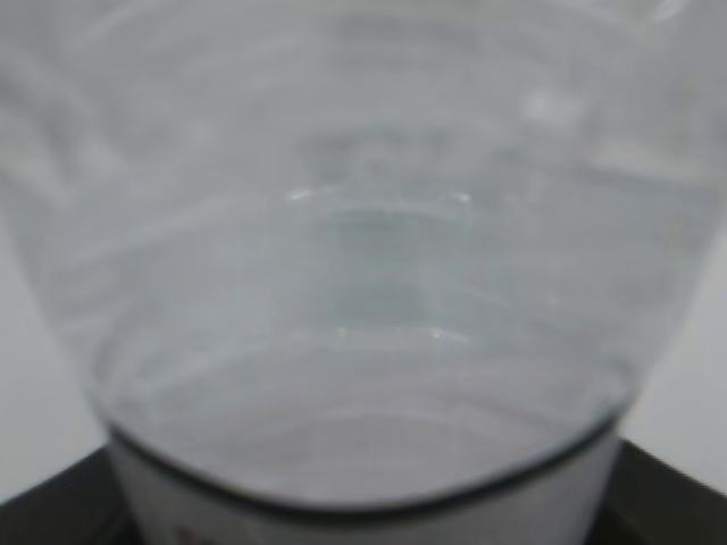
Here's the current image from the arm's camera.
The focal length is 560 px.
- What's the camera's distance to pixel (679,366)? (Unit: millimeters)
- 291 millimetres.
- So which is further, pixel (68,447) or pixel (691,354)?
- Pixel (691,354).
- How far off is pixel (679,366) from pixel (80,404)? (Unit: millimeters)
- 300 millimetres.
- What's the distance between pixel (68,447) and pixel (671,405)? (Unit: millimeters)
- 281 millimetres.
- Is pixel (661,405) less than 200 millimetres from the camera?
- No.
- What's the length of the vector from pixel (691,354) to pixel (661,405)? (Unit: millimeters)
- 45 millimetres.
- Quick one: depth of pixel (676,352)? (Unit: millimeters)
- 298 millimetres.
